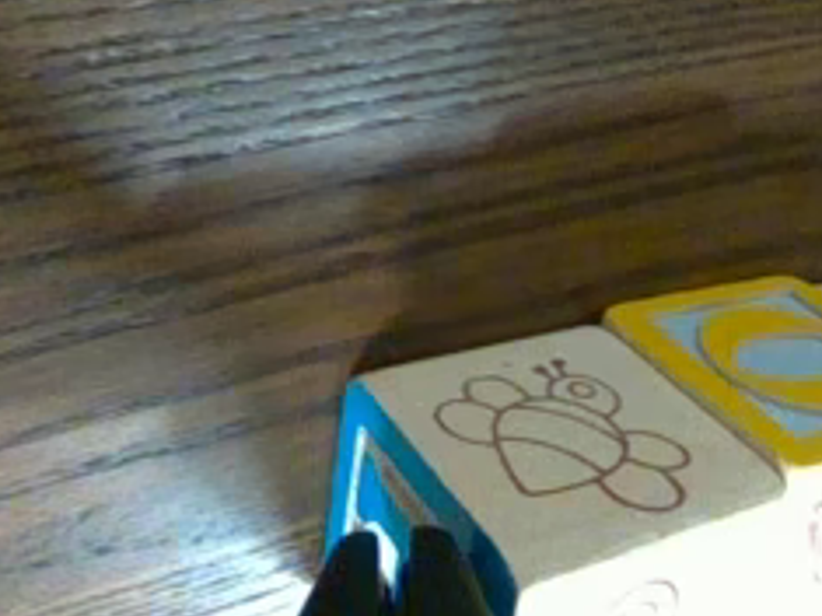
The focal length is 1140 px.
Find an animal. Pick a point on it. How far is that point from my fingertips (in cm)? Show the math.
Where the fingertips would meet: pixel (394, 589), depth ≈ 9.5 cm
Animal: pixel (561, 446), depth ≈ 10.5 cm
Ahead = object depth - fingertip depth = 10.5 - 9.5 = 1.0 cm
Right of the fingertips ≈ 1.5 cm
Down from the fingertips ≈ -1.0 cm
Straight-line distance = √(ahead² + right² + down²) = √(1.0² + 1.5² + (-1.0)²) = 2.1 cm
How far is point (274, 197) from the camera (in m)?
0.100
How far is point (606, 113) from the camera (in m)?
0.115
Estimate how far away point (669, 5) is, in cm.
11.2
